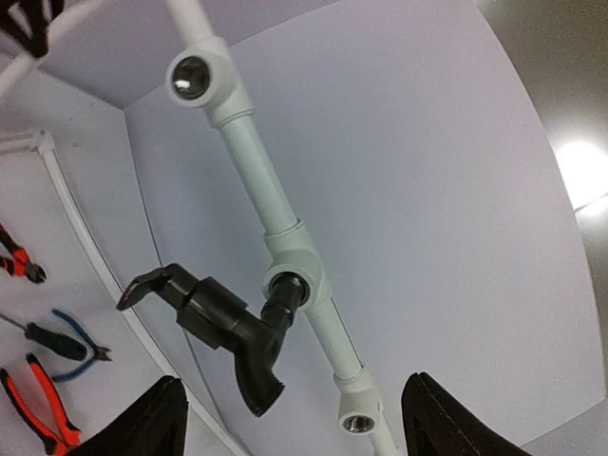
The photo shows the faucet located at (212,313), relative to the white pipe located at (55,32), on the right.
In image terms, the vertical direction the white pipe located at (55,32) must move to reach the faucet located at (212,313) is down.
